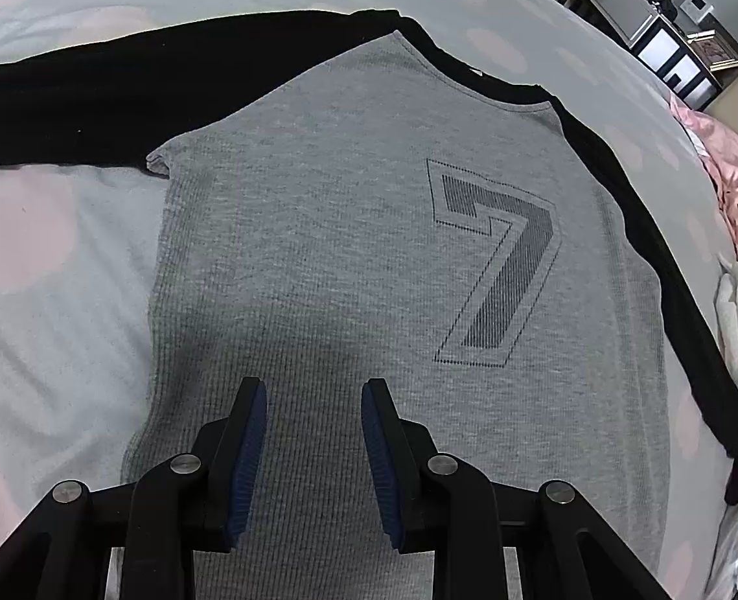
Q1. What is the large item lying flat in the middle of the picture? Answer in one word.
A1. Shirt

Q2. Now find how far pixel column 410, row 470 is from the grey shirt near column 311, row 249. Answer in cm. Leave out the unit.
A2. 12.2

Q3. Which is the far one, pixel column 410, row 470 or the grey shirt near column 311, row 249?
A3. grey shirt near column 311, row 249

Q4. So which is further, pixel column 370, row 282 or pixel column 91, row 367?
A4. pixel column 370, row 282

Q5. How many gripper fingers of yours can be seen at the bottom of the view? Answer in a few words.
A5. Two gripper fingers.

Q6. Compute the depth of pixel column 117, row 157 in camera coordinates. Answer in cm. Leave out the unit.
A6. 15.1

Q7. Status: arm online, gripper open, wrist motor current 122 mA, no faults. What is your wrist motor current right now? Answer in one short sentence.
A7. My wrist motor current is 122 mA.

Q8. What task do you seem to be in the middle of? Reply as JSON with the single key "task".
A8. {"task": "handling or folding a garment laid out on a bed"}

